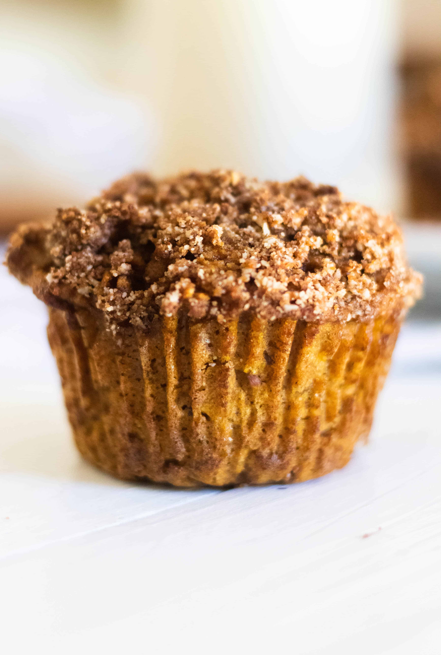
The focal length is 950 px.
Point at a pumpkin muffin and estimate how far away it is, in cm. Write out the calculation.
Position in the image: (220, 324)
Opposite edges: (10, 268), (396, 334)
Apparent size = √((396 - 10)² + (334 - 268)²) = 392 px
True size ≈ 7.5 cm
Distance from the camera = focal length × true size / apparent size = 950 × 7.5 / 392 = 18.2 cm
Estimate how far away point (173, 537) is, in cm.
17.1
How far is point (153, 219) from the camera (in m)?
0.183
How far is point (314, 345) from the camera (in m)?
0.179
